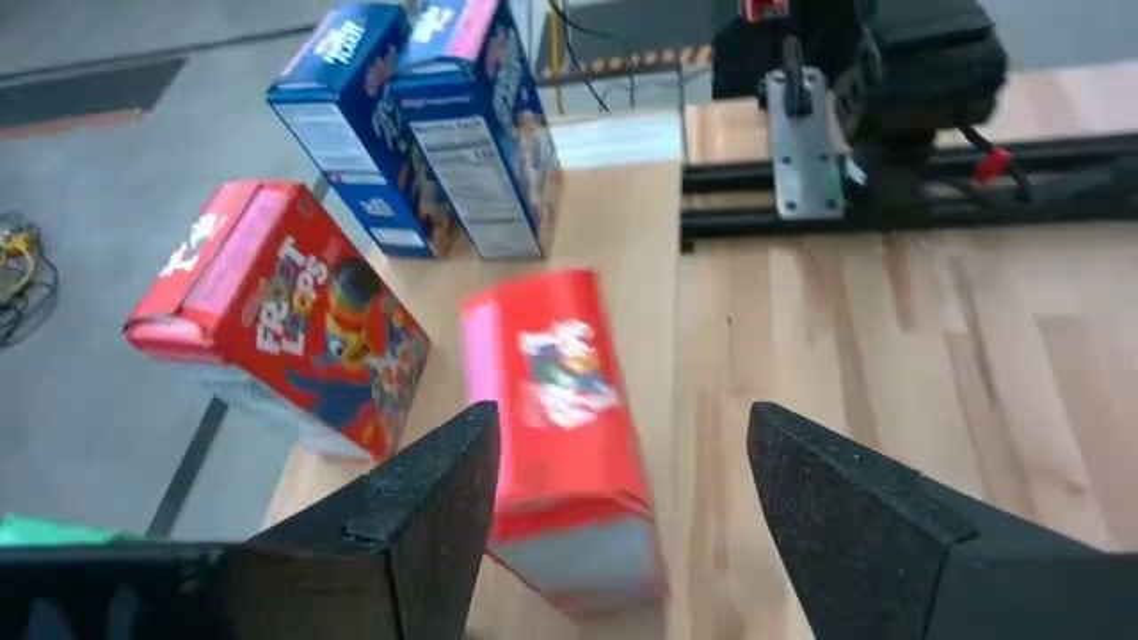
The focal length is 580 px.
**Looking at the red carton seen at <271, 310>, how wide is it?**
3.1 inches

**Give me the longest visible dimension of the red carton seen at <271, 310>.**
4.9 inches

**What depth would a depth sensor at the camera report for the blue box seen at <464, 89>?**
9.5 inches

